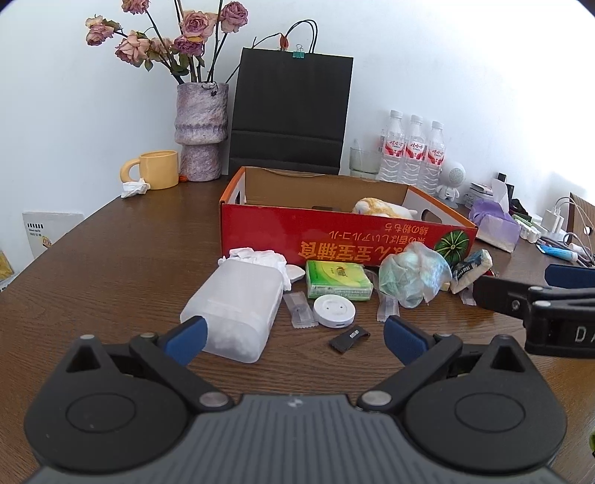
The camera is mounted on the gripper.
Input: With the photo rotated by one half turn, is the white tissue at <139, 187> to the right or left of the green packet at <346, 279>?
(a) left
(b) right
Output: b
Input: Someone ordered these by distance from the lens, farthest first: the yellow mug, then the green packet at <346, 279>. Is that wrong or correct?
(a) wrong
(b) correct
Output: b
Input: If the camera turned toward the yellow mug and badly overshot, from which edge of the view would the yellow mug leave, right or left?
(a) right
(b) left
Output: a
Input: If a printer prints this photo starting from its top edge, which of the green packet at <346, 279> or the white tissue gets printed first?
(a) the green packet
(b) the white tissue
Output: b
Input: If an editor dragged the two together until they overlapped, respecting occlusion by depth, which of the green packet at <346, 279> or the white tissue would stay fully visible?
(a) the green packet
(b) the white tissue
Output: a
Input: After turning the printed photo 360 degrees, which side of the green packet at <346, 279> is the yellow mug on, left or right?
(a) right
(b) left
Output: b
